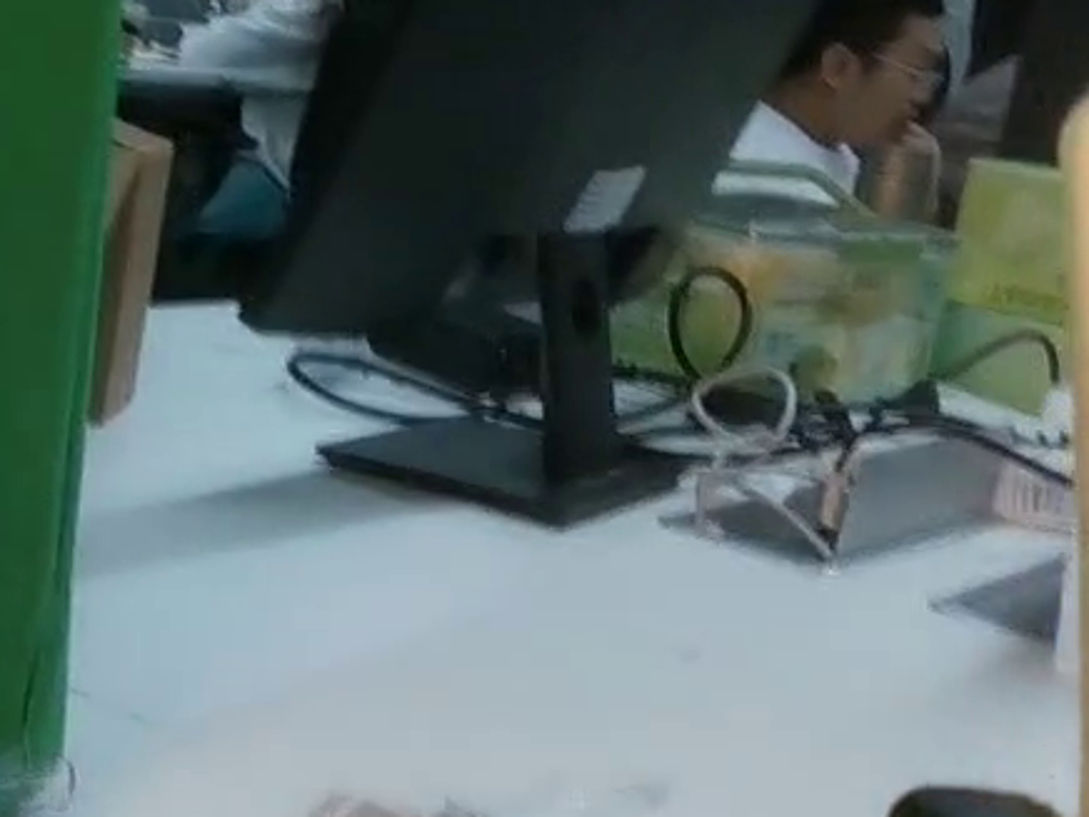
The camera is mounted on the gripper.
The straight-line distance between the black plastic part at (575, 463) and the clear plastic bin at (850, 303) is 470mm.
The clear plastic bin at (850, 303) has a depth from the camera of 1780mm.
